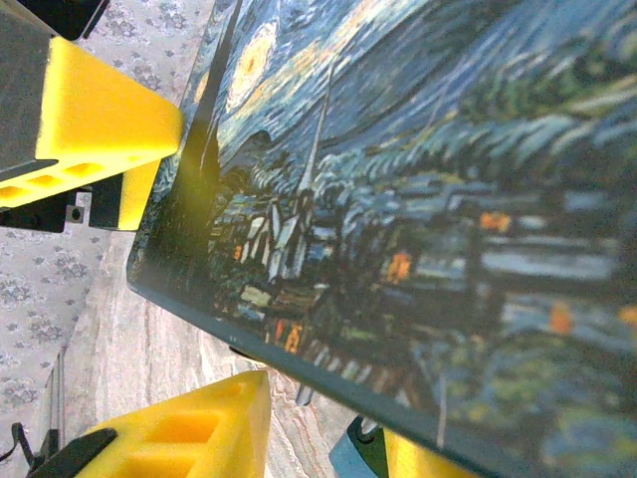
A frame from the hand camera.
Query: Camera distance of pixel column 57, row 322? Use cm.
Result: The estimated depth of pixel column 57, row 322 from the camera is 62.9 cm.
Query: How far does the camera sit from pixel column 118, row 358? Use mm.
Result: From where the picture was taken, pixel column 118, row 358 is about 369 mm away.
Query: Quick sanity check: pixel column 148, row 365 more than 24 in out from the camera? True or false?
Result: False.
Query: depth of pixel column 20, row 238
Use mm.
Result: Pixel column 20, row 238 sits 580 mm from the camera.
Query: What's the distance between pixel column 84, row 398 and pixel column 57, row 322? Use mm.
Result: The real-world distance between pixel column 84, row 398 and pixel column 57, row 322 is approximately 265 mm.
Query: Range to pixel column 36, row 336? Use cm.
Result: The range from the camera to pixel column 36, row 336 is 61.8 cm.
